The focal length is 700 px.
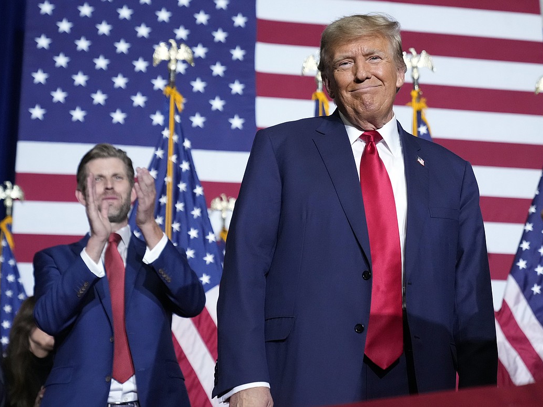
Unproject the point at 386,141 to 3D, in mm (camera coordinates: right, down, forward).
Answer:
(314, -168, 1912)

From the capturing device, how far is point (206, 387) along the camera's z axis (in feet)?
11.7

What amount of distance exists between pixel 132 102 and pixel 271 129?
3.17 m

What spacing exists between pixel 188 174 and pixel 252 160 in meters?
2.25

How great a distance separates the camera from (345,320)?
1.67 meters

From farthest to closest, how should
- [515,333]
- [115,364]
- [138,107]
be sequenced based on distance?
1. [138,107]
2. [515,333]
3. [115,364]

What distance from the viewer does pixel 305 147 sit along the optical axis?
1.87m

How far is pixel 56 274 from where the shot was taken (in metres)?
2.45

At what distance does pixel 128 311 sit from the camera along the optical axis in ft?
7.60

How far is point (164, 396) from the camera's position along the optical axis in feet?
7.24

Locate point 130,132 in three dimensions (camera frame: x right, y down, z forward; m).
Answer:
(-0.96, -0.48, 4.80)

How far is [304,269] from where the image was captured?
1705mm

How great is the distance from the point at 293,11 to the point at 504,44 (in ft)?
5.39

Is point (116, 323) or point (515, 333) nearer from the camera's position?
point (116, 323)

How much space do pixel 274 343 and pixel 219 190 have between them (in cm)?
315

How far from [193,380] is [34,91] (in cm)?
237

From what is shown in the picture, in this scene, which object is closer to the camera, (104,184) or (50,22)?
(104,184)

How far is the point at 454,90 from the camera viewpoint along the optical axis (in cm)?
526

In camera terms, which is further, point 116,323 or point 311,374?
point 116,323

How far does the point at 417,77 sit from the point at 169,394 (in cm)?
268

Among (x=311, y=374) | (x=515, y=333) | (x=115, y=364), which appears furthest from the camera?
(x=515, y=333)

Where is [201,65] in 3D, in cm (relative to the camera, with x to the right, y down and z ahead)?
(-50, -99, 504)

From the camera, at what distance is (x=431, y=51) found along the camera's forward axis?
17.5 feet
